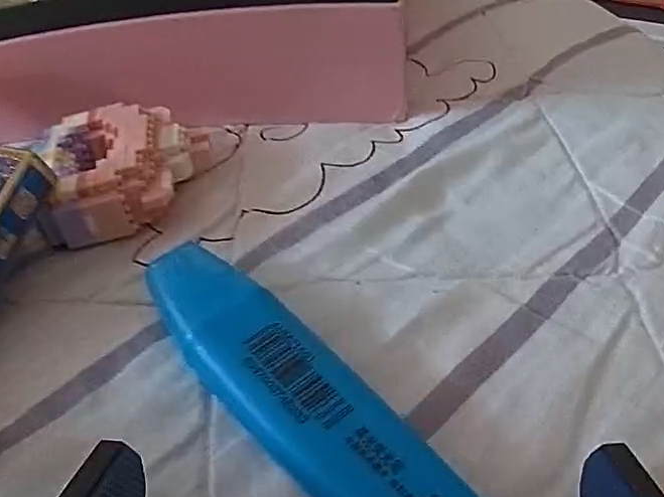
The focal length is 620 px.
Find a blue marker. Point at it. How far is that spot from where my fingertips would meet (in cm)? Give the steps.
Where the fingertips would meet: pixel (363, 457), depth ~ 12.9 cm
Blue marker: pixel (294, 394), depth ~ 12.4 cm
Forward = object depth - fingertip depth = 12.4 - 12.9 = -0.5 cm
Right of the fingertips ~ -1.4 cm
Down from the fingertips ~ -1.5 cm
Distance = sqrt(forward**2 + right**2 + down**2) = sqrt((-0.5)**2 + (-1.4)**2 + (-1.5)**2) = 2.1 cm
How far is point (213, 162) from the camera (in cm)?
20.3
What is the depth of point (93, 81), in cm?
20.8
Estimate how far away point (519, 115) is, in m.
0.21
